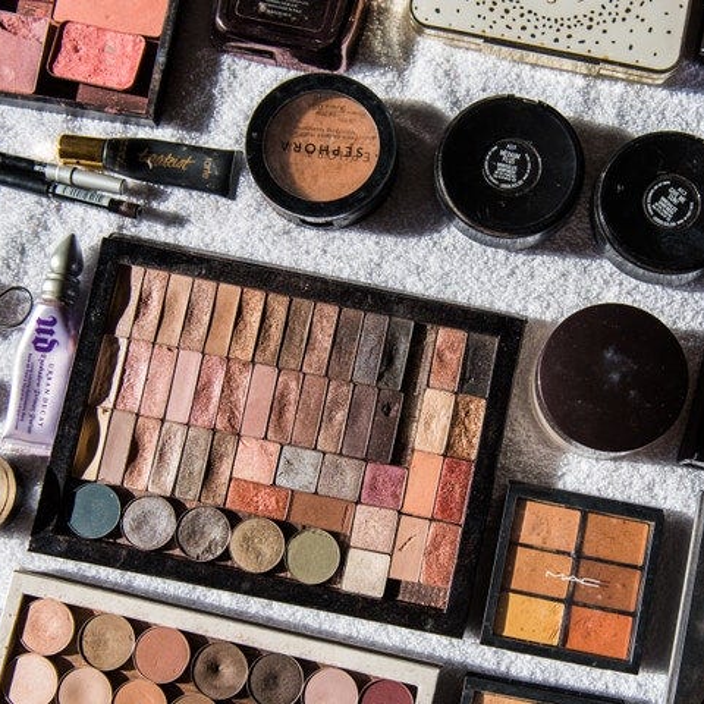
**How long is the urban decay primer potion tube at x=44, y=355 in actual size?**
106 mm

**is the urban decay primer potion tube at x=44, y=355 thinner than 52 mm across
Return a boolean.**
true

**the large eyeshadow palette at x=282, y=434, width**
200 mm

